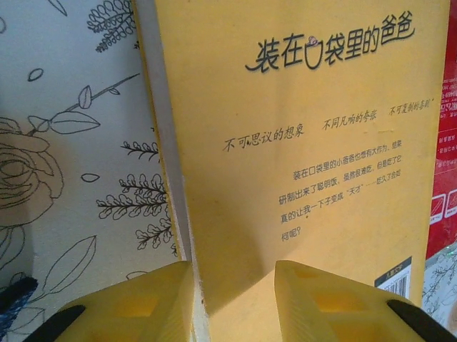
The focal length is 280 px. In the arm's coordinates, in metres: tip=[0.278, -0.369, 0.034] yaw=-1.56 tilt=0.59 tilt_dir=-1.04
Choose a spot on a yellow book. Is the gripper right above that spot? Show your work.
Yellow book: pixel (300, 142)
Going straight down, the gripper lands at: (235, 272)
Error right in the picture: about 0.024 m
Error up in the picture: about 0.043 m
Picture right, in the arm's axes = (cos(yaw), sin(yaw)) = (cos(-1.56), sin(-1.56)) = (0.011, -1.000)
Picture up, in the arm's axes = (-sin(yaw), cos(yaw)) = (1.000, 0.011)
Move = error right * picture right + error up * picture up = 0.024 * (0.011, -1.000) + 0.043 * (1.000, 0.011) = (0.043, -0.024) m
Target = tip + move = (0.278, -0.369) + (0.043, -0.024) = (0.321, -0.393) m
Length of the move = sqrt(0.043^2 + (-0.024)^2) = 0.049 m
Lined up (within 0.02 m)? 0.049 >= 0.02, so no
